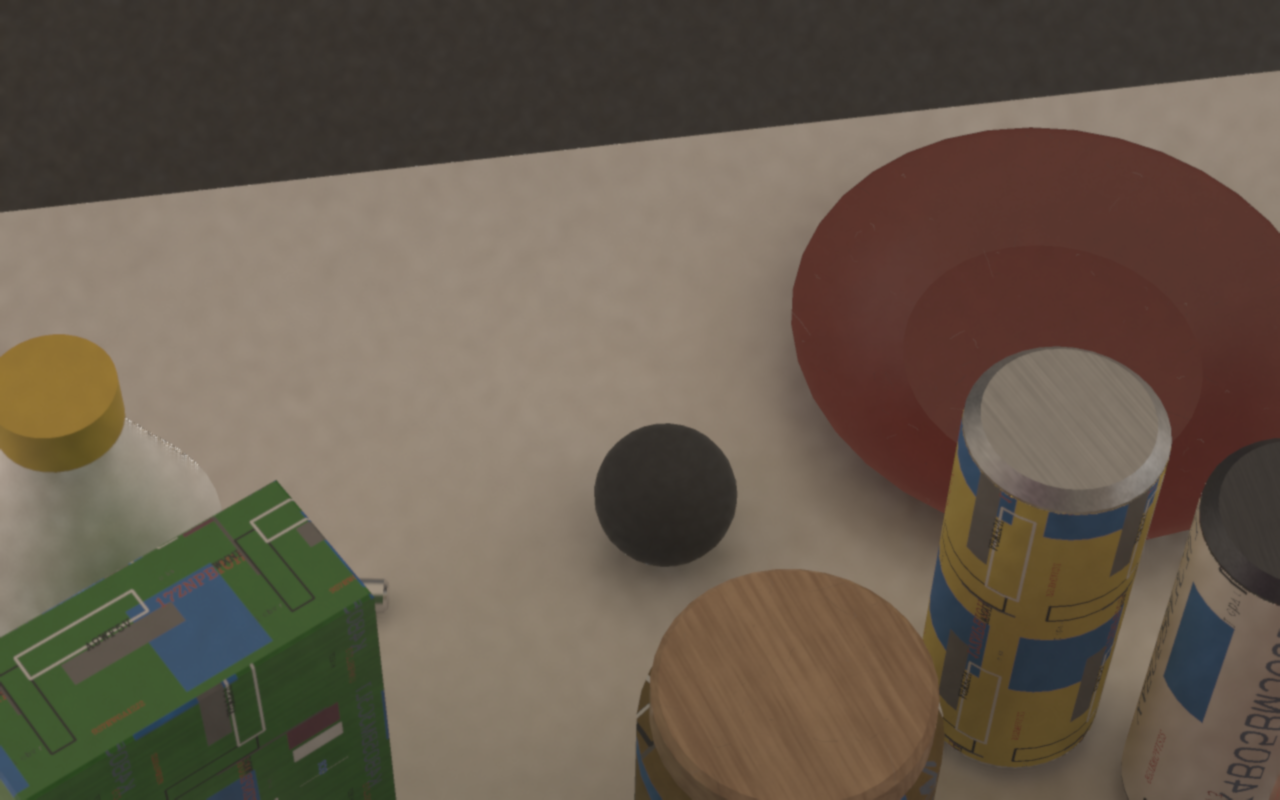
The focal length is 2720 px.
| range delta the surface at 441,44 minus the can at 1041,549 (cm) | 67.6 |
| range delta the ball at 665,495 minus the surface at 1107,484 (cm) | 11.3 |
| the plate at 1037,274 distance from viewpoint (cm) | 89.1 |
